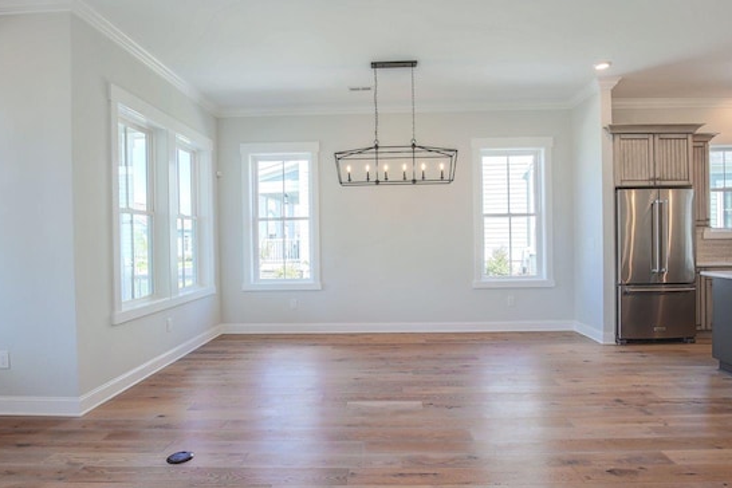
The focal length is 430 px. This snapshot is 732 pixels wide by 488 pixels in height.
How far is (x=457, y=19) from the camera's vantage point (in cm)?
331

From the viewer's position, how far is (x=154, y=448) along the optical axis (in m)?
2.56

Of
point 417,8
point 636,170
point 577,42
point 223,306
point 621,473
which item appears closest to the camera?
point 621,473

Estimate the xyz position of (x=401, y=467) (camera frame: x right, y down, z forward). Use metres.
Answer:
(0.19, 1.18, 2.29)

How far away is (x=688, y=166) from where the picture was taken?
15.9ft

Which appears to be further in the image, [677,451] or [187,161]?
[187,161]

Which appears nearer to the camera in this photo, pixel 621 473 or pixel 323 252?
pixel 621 473

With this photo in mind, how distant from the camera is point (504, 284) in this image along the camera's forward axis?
18.0 ft

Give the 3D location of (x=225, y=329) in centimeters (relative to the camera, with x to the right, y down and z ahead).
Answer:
(-181, 110, 564)

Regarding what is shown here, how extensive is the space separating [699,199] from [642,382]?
2.97 m

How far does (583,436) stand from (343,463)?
146 centimetres

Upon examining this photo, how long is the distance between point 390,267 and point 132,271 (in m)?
2.91

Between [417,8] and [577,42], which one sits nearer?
[417,8]

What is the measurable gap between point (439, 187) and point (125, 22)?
3639 millimetres

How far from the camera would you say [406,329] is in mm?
5549

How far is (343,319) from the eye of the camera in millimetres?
5593

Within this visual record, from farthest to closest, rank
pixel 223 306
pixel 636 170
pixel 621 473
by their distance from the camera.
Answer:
1. pixel 223 306
2. pixel 636 170
3. pixel 621 473

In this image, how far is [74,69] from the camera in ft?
9.83

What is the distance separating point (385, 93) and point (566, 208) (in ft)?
8.81

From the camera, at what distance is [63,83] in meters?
2.96

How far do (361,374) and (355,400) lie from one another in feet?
1.99

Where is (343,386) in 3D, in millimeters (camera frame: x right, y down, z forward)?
(-181, 1169, 3561)

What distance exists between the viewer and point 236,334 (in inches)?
220
